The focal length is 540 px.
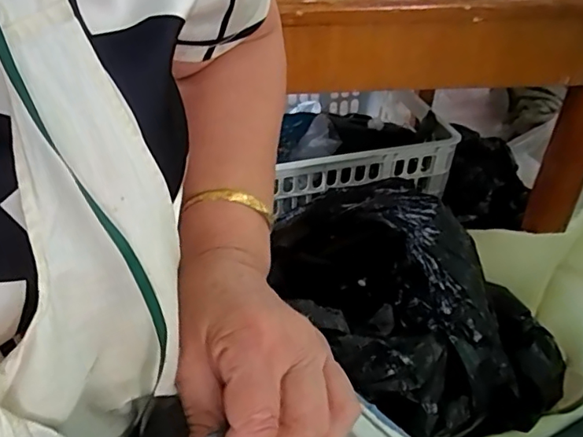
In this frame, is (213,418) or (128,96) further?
(213,418)

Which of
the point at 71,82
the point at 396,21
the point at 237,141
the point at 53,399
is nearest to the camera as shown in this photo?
the point at 71,82

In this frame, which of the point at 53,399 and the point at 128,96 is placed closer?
the point at 128,96

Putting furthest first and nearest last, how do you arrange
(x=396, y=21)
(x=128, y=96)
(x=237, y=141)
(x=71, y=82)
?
(x=396, y=21) → (x=237, y=141) → (x=128, y=96) → (x=71, y=82)

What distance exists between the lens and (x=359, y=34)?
61.7cm

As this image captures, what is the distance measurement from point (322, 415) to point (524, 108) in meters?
1.320

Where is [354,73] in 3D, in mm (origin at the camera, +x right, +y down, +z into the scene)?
(73, -173, 640)

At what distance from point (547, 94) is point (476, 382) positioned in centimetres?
94.6

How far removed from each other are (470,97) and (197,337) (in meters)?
1.485

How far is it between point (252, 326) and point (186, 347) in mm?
38

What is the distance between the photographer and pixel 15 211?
0.171 metres

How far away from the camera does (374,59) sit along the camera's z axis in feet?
2.067

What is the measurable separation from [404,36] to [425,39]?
0.023 meters

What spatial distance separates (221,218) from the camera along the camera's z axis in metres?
0.313

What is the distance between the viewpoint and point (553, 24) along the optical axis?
1.977 feet

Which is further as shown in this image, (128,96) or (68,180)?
(128,96)

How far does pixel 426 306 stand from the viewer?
0.722 meters

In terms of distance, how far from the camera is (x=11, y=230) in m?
0.174

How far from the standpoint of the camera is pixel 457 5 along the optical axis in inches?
22.74

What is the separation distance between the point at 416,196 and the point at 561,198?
0.223 meters

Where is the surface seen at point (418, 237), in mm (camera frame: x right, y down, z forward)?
(151, 22, 672)

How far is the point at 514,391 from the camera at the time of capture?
67.9 cm

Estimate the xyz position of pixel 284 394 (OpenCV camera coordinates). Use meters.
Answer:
(-0.004, 0.079, 0.245)
